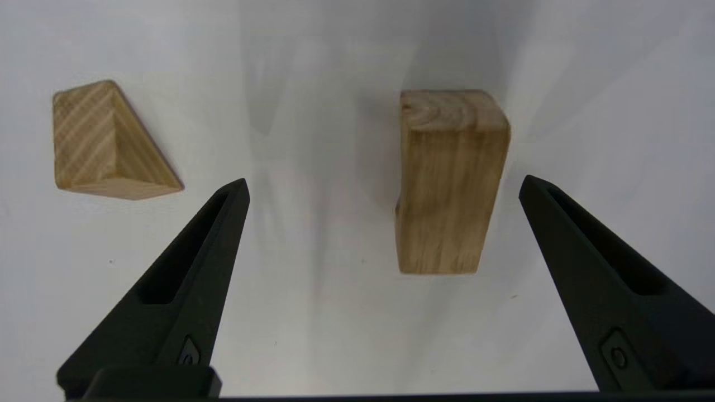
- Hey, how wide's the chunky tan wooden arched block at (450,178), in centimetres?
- roughly 3.0 centimetres
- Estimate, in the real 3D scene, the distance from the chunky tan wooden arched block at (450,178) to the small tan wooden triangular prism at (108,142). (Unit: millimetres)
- I'd say 114 millimetres.
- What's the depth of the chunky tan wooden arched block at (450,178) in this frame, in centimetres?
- Depth: 10.8 centimetres.
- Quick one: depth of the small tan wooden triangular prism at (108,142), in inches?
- Close to 4.8 inches.
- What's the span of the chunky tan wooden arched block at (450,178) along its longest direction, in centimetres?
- I'd say 6.6 centimetres.
